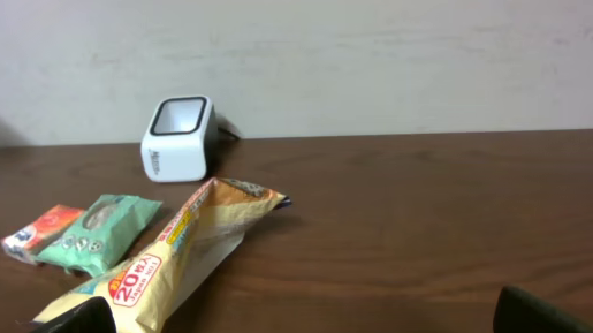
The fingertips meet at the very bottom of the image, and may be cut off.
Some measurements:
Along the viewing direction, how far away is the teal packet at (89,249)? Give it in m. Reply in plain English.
Depth: 0.356 m.
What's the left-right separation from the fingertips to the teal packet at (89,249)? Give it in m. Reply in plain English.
It's 0.200 m to the left.
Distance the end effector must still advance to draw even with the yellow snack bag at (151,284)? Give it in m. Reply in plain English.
About 0.128 m.
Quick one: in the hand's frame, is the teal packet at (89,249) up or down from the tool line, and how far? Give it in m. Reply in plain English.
The up/down move of the end effector in its own frame that lines it up with the teal packet at (89,249) is 0.127 m down.
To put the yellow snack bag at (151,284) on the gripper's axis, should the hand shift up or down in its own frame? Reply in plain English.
For pointing at the yellow snack bag at (151,284), the required vertical shift in gripper coordinates is down.
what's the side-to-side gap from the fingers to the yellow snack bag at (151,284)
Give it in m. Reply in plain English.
For the yellow snack bag at (151,284): 0.098 m to the left.
